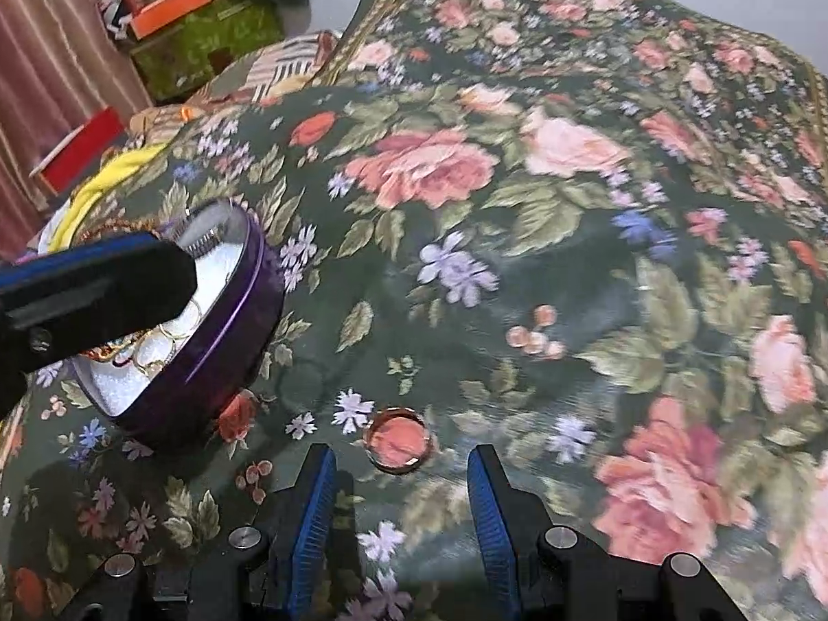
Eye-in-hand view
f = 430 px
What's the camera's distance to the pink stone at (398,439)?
138 mm
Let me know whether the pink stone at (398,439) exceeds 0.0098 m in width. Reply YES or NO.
YES
